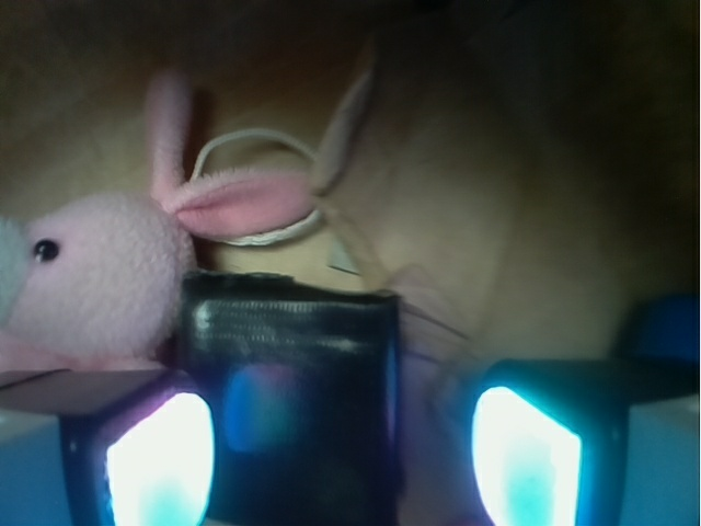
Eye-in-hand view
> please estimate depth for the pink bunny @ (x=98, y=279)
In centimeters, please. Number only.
5.9
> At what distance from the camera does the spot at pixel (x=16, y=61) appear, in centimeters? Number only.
7.5
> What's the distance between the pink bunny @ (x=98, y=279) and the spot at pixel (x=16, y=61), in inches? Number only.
2.5
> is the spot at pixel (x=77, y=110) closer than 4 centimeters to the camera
No.
